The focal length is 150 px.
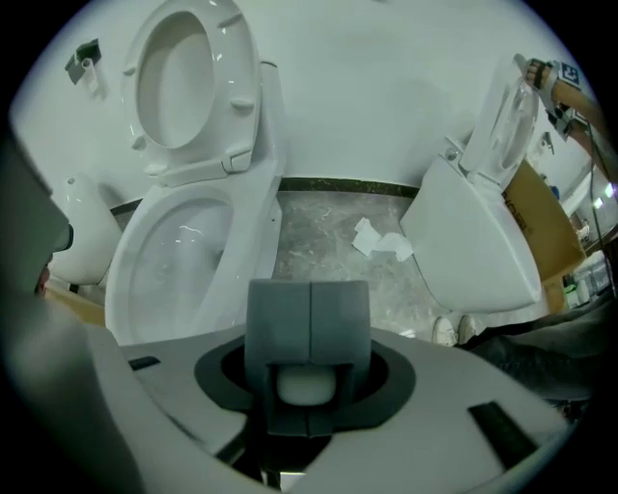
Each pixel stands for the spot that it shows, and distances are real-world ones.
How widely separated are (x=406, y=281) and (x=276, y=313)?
69.5 centimetres

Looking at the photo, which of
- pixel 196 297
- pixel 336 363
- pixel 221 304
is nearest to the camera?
pixel 336 363

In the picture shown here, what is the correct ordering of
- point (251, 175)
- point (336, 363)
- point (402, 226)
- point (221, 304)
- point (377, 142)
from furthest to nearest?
1. point (402, 226)
2. point (377, 142)
3. point (251, 175)
4. point (221, 304)
5. point (336, 363)

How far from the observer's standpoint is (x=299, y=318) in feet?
0.221

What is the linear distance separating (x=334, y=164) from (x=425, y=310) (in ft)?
2.701

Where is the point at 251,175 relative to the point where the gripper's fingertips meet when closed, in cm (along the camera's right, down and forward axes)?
(-11.8, -21.1, 18.3)

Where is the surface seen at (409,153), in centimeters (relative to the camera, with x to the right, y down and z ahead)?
(54.1, -49.5, 60.4)

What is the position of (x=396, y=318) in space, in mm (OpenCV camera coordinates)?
(356, 292, 501)

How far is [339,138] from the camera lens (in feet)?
1.864

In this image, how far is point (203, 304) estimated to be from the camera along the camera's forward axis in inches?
6.34

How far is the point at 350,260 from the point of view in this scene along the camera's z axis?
624mm

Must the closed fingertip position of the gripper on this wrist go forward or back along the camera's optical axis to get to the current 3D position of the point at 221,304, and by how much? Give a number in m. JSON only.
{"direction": "forward", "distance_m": 0.057}

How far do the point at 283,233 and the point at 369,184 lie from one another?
0.582 metres

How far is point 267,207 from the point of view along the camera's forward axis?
27.3 centimetres

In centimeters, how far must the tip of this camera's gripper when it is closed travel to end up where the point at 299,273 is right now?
48.7

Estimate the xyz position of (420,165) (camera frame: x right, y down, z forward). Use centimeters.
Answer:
(64.9, -47.1, 65.3)

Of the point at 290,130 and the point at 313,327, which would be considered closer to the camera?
the point at 313,327

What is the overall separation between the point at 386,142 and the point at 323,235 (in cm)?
56.5

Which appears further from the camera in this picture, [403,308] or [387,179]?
[387,179]

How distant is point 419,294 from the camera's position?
544 mm

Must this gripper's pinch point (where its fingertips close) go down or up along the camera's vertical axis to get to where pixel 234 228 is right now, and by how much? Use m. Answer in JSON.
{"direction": "up", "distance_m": 0.083}

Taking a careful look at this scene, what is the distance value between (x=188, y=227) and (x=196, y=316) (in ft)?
1.096

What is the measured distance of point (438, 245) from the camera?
1.578 ft

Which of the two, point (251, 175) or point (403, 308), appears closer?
point (251, 175)

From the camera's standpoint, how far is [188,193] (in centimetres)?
28.6

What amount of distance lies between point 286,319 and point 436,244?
2.276 ft

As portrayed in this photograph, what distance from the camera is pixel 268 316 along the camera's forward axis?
6.8 centimetres
